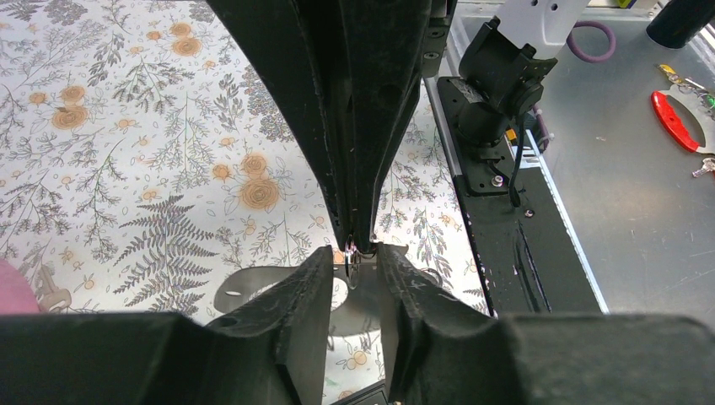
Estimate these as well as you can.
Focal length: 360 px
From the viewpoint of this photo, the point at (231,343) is 4.2 centimeters away.
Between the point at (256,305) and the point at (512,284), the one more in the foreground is the point at (256,305).
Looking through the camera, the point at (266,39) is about 9.4 centimeters away.
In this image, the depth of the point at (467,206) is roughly 43.5 centimeters.
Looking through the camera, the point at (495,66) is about 37.0 centimeters away.
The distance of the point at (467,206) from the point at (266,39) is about 37.7 centimeters.
